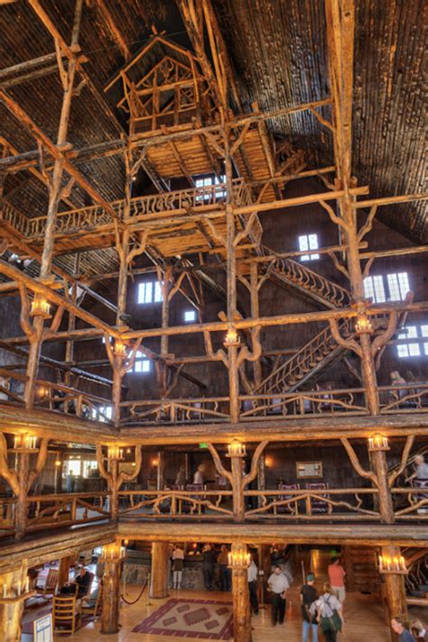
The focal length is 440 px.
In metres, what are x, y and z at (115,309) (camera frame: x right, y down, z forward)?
(-4.95, -0.57, 22.27)

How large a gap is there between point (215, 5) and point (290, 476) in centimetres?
1865

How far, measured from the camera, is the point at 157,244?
703 inches

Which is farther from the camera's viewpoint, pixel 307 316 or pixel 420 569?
pixel 420 569

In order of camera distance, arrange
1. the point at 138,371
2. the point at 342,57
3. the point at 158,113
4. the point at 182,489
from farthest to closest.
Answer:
1. the point at 138,371
2. the point at 158,113
3. the point at 182,489
4. the point at 342,57

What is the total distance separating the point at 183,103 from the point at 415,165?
9.35 metres

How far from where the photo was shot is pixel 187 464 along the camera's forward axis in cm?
2144

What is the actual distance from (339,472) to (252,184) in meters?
12.6

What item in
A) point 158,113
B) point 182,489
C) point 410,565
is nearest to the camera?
point 410,565

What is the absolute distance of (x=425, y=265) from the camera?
21.0m

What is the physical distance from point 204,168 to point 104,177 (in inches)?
236

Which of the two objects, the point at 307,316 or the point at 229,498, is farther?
the point at 229,498

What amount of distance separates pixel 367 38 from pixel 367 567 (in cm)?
1746

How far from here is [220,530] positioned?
450 inches

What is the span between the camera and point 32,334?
1029cm

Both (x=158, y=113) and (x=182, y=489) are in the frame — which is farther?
(x=158, y=113)

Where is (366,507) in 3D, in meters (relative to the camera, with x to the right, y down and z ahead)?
(5.67, 6.94, 16.55)

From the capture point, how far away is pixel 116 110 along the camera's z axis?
1992 centimetres

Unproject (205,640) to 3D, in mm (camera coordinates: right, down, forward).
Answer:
(-220, 8199, 11383)

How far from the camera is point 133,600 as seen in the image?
15234 mm

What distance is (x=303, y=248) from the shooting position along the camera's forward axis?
22.9 meters

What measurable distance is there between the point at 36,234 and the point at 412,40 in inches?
541

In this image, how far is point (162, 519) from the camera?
524 inches
